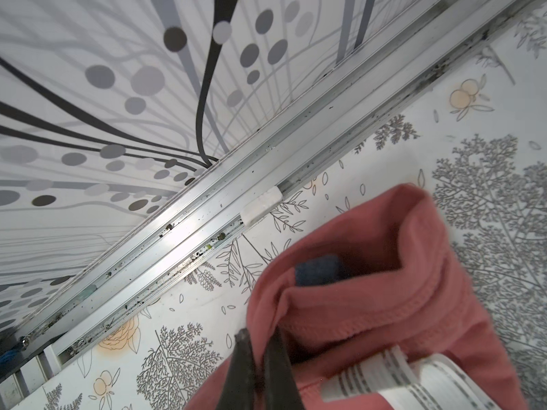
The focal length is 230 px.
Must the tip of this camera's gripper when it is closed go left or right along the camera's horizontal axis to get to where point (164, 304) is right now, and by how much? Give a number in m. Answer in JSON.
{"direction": "left", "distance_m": 0.068}

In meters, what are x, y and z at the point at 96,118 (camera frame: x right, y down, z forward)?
(-0.084, -0.038, 0.102)

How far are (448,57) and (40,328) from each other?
0.382 metres

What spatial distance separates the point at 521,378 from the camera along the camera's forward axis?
0.123 meters

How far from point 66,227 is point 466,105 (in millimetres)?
257

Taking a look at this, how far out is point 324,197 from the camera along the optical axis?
149 millimetres

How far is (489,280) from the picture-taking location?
0.128m

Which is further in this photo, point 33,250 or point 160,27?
point 33,250

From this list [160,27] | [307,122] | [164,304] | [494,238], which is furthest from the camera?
[307,122]

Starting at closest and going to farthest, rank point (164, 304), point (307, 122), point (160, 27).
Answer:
point (160, 27) → point (164, 304) → point (307, 122)

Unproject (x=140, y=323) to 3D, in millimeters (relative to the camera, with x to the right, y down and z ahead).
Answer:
(-94, 78, 155)

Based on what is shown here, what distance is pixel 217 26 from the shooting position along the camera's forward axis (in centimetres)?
10.2

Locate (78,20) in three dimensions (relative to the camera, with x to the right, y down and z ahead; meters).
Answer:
(-0.065, -0.058, 0.072)

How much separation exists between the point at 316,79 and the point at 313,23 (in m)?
0.036

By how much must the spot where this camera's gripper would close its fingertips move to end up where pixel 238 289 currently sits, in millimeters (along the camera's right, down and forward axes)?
(-16, 1, 54)

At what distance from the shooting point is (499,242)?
0.129m

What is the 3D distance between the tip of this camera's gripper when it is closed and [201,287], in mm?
71

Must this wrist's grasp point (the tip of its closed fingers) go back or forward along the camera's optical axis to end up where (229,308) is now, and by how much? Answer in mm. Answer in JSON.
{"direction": "forward", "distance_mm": 54}

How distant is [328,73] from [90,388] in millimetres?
270

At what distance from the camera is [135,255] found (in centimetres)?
19.1

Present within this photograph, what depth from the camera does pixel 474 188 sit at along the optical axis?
13.3cm

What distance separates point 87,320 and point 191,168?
0.490ft

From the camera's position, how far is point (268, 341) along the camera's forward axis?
0.083 meters

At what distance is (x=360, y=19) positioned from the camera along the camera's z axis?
0.470ft

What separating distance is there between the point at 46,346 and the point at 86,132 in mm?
198

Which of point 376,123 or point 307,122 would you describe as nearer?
point 376,123

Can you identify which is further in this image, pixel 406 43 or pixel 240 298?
pixel 406 43
